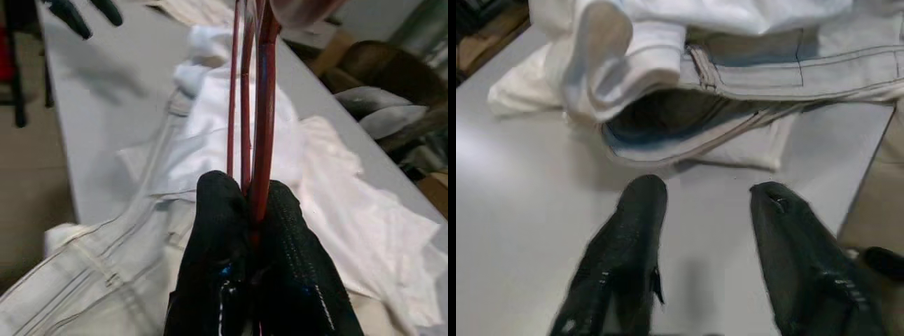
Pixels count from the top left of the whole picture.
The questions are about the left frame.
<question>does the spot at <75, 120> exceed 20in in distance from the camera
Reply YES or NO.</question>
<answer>NO</answer>
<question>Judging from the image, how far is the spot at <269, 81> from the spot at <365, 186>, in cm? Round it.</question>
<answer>It comes to 48cm.</answer>
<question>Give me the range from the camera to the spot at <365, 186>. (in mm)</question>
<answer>Roughly 481mm from the viewpoint.</answer>
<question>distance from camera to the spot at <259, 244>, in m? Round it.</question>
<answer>Depth: 0.07m.</answer>
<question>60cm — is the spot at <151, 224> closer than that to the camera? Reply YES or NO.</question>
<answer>YES</answer>
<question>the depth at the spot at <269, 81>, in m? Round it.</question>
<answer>Its depth is about 0.06m.</answer>
